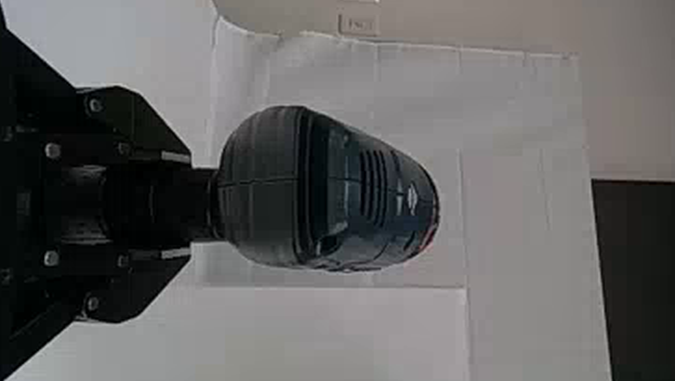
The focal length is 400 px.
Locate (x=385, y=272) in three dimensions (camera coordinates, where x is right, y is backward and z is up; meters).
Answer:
(0.117, -0.963, -0.199)

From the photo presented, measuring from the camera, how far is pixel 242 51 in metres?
1.057

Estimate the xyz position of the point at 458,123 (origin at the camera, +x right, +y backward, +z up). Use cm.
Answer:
(32.3, -106.7, 17.8)

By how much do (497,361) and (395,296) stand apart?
0.718 m

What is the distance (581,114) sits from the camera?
1101 mm

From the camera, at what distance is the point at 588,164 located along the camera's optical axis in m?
1.068

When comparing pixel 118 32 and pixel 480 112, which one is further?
pixel 480 112

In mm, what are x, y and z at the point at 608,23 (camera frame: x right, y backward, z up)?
(921, -1339, 567)

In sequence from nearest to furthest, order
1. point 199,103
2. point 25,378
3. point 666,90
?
point 25,378
point 199,103
point 666,90

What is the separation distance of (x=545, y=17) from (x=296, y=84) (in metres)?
0.899

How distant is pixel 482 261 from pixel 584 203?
0.333 meters

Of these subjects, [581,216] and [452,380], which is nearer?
[452,380]

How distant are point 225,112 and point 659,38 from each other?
1.449 m

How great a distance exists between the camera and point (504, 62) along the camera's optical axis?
1121mm

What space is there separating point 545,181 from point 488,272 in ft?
0.976

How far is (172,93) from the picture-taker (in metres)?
0.737

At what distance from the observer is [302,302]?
37.0cm

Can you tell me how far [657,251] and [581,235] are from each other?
0.257 meters

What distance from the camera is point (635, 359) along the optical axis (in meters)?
0.987

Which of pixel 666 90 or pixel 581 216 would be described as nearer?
pixel 581 216

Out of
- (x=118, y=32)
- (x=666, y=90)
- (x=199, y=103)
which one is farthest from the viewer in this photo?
(x=666, y=90)

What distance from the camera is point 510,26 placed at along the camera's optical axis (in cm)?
131.2

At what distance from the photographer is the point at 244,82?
1.036 m
